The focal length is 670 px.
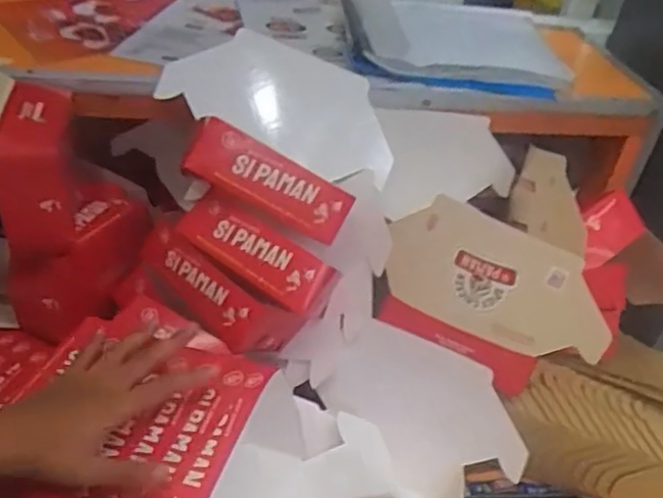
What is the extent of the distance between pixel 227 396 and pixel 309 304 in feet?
0.556

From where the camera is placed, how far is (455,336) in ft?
2.389

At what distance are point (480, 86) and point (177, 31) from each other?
0.428 meters

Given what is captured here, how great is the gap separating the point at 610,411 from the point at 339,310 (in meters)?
0.326

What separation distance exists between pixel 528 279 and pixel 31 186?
0.500 meters

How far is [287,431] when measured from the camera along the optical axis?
643mm

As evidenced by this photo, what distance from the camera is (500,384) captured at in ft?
2.409

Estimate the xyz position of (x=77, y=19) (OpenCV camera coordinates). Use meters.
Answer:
(-0.359, -0.323, 0.944)

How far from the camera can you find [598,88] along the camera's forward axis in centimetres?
103.5

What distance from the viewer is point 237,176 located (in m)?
0.692

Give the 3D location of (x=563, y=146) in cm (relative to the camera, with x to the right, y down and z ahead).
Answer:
(31.6, -14.0, 91.1)

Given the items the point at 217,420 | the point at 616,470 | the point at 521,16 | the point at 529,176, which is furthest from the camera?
the point at 521,16

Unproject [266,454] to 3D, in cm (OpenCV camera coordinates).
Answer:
(-6.2, 19.8, 64.3)

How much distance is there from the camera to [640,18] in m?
1.070

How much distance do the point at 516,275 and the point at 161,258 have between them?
15.11 inches

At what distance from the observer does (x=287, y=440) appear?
2.105ft

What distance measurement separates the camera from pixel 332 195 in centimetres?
69.5

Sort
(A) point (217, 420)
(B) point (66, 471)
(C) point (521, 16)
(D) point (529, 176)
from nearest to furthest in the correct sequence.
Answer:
(B) point (66, 471)
(A) point (217, 420)
(D) point (529, 176)
(C) point (521, 16)

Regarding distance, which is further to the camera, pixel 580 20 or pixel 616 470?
pixel 580 20

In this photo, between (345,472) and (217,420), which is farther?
(345,472)

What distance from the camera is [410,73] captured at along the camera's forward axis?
2.842ft

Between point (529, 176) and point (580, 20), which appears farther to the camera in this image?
point (580, 20)

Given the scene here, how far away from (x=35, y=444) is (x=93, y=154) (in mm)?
573
